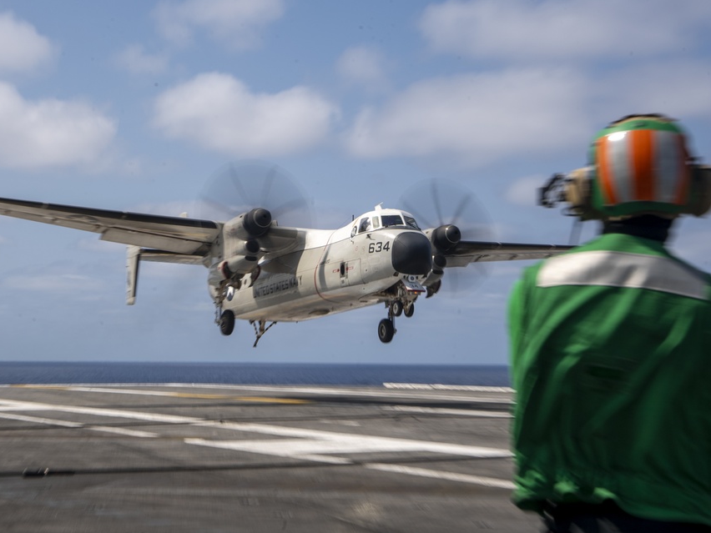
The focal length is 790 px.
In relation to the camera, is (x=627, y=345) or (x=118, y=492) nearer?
(x=627, y=345)

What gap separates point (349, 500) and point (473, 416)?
37.2 ft

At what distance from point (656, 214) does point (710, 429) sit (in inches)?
25.7

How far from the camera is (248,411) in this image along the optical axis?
1906 cm

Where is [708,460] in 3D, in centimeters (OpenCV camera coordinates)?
(102, 56, 229)

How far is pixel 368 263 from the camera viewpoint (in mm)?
24809

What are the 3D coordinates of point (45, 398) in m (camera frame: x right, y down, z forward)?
(-9.41, 4.00, 23.84)

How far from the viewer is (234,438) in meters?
13.1

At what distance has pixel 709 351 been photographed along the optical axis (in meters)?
2.23

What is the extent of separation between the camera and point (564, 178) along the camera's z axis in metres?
2.68

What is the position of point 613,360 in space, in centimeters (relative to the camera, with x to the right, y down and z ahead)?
(74, 27, 227)

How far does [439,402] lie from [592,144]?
889 inches

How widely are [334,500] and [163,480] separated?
2.26 meters

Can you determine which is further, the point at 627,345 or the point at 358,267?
the point at 358,267

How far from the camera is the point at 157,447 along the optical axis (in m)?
11.7

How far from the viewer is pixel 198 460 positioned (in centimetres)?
1048

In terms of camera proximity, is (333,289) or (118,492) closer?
(118,492)

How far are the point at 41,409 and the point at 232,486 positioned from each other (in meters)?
12.7

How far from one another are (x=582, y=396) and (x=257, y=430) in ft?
41.2

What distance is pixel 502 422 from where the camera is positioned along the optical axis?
17.3 meters

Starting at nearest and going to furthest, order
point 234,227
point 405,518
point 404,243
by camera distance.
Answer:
point 405,518, point 404,243, point 234,227

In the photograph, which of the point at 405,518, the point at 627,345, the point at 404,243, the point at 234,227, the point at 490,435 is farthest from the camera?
the point at 234,227

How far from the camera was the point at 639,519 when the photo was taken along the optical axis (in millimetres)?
2274
